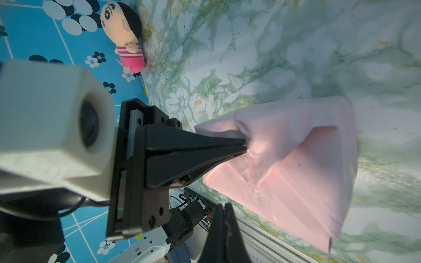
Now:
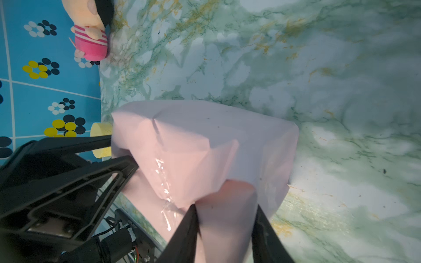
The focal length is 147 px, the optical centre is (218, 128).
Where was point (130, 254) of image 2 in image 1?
[203, 219]
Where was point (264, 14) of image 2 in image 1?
out of view
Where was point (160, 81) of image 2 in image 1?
[195, 70]
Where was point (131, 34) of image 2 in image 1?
[161, 37]
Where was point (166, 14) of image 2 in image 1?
[187, 5]
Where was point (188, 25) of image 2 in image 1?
[210, 7]
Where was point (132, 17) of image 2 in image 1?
[157, 21]
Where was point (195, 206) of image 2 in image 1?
moved
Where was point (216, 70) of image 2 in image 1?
[247, 41]
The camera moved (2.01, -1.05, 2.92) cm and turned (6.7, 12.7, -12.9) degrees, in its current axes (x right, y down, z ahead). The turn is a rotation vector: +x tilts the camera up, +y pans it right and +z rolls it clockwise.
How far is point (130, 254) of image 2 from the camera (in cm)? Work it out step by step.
Match in image 1: (203, 219)
Lens distortion: small, but non-square pixels can throw off triangulation
Estimated depth ≈ 42.0 cm
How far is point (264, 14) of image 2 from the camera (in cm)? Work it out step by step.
Match in image 1: out of view, so can't triangulate
Estimated depth ≈ 19.3 cm
